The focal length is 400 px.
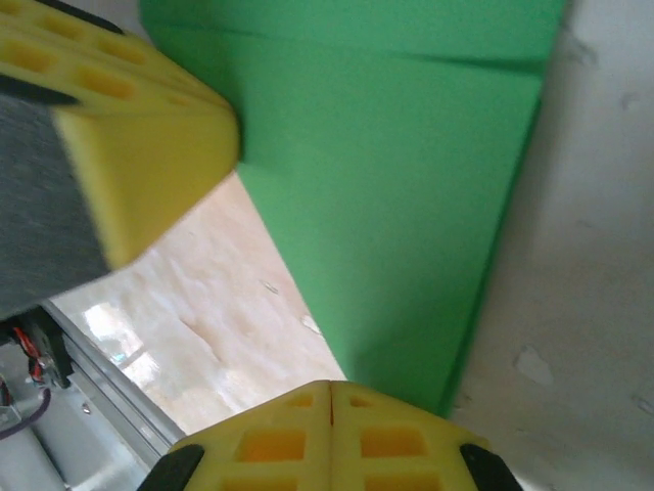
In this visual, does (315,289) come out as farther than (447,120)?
Yes

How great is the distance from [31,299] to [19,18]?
5.6 centimetres

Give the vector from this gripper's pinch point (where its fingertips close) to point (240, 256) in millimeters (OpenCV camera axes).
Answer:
(-26, -33, 24)

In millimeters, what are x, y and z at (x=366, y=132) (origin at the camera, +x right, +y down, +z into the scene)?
(7, -22, 74)

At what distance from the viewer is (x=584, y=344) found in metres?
0.066

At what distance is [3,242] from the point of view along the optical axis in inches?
2.83

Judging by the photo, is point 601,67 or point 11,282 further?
point 11,282

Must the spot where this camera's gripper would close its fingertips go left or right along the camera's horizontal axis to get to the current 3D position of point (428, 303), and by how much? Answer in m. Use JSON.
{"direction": "right", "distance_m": 0.019}

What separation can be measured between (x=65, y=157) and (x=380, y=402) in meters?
0.071

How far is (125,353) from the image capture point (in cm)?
22.0

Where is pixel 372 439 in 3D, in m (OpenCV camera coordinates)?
(0.008, 0.034, 0.072)

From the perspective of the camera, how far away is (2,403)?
687mm

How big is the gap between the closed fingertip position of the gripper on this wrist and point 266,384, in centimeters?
4.8

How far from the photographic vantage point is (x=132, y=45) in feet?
0.307

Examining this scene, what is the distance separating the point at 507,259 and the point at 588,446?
0.124 ft

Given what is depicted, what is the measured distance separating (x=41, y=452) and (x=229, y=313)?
28.95 inches

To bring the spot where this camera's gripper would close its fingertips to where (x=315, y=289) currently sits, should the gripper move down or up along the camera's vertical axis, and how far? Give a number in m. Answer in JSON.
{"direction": "up", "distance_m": 0.025}

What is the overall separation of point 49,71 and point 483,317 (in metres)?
0.092

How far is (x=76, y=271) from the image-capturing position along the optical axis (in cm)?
8.0

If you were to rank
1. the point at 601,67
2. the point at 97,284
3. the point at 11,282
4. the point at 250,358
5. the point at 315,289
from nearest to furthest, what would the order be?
the point at 601,67 < the point at 11,282 < the point at 315,289 < the point at 250,358 < the point at 97,284

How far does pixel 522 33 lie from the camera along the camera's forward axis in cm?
5.5

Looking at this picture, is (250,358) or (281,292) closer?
(281,292)

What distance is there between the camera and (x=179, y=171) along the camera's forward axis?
83mm

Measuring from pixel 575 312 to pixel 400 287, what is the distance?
0.102 feet

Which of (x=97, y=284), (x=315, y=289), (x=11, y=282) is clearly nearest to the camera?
(x=11, y=282)

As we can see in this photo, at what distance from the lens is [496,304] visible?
0.073 m

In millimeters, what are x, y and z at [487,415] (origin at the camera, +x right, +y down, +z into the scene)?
(33, 34, 83)
